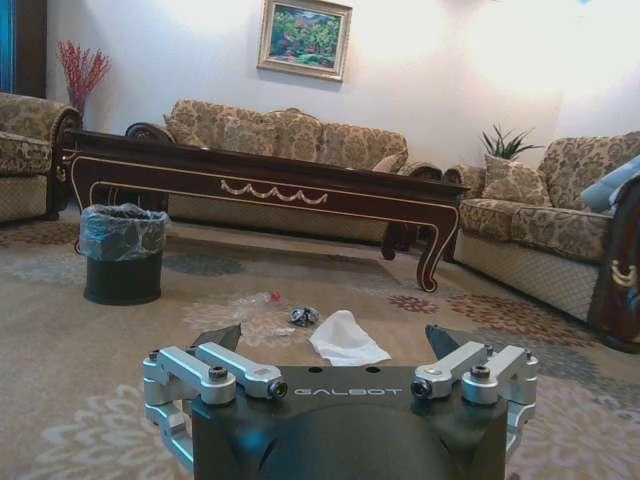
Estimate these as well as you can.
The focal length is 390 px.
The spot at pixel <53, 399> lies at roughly 69.1cm from the camera.
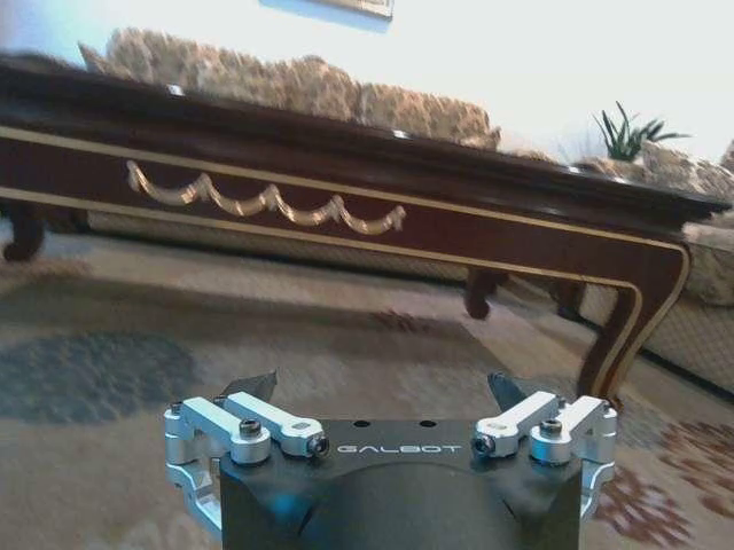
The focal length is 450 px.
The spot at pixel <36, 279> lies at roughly 124.7cm from the camera.
